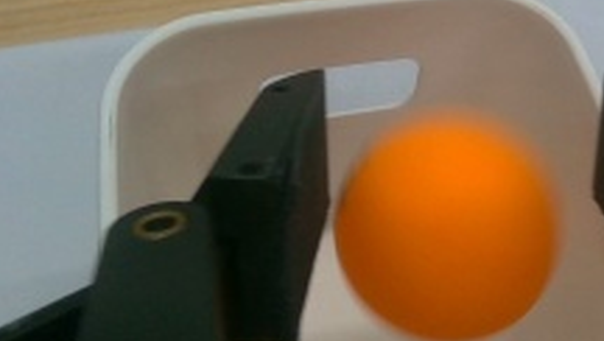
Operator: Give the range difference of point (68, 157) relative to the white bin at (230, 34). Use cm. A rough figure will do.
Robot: about 10 cm
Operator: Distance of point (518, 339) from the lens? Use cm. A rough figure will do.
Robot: about 18 cm
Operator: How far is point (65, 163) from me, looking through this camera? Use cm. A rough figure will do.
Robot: about 23 cm
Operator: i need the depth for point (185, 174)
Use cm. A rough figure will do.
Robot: about 16 cm
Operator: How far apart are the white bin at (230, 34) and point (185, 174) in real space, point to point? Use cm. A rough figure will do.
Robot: about 5 cm
